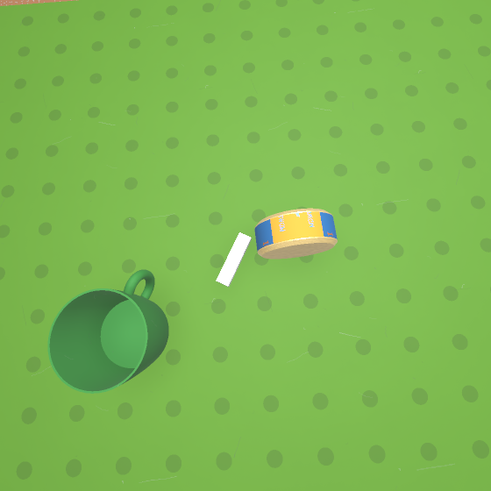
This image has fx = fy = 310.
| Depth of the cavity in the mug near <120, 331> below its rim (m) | 0.08 |
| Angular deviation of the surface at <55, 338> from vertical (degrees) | 1 |
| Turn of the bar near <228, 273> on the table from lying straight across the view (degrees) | 65 |
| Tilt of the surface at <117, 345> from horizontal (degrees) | 0 |
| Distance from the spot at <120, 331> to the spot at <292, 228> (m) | 0.23 |
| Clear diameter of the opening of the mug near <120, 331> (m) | 0.09 |
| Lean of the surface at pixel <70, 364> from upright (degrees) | 1 |
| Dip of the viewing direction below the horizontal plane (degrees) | 78 |
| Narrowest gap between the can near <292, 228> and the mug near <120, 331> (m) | 0.11 |
